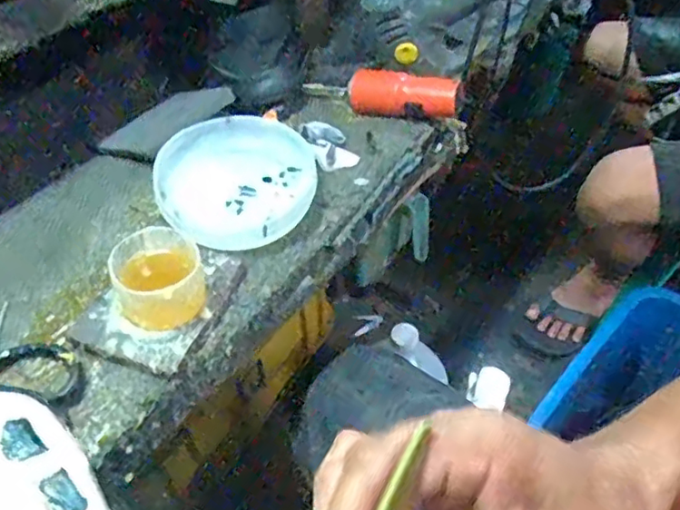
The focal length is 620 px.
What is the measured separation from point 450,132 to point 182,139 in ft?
1.046

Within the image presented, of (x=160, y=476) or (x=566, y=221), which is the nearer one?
(x=160, y=476)

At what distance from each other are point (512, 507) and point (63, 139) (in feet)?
1.914

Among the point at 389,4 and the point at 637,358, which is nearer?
the point at 389,4

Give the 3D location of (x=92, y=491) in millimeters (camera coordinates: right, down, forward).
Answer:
(-113, 108, 286)

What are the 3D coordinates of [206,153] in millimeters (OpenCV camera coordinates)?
(-129, -98, 602)

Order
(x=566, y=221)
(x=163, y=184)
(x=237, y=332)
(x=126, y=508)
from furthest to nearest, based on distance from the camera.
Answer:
(x=566, y=221), (x=163, y=184), (x=237, y=332), (x=126, y=508)

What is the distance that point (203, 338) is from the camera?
19.78 inches

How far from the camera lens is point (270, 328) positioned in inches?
21.21

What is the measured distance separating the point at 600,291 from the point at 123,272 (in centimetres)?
88.2

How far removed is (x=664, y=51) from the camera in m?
1.078

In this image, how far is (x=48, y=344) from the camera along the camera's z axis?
19.36 inches

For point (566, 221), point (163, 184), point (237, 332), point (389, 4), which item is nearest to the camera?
point (237, 332)

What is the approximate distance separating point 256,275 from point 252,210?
7.1cm

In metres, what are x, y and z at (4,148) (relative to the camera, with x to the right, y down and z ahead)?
(-0.326, -0.104, 0.611)

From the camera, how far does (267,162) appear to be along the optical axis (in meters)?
0.617

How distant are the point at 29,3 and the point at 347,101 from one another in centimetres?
32.7

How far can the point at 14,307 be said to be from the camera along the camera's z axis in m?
0.533

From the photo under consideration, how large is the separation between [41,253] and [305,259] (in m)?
0.241

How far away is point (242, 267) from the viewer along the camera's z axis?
0.537 meters

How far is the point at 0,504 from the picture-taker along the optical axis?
0.885ft

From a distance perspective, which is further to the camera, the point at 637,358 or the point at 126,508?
the point at 637,358

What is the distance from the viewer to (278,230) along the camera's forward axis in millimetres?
559
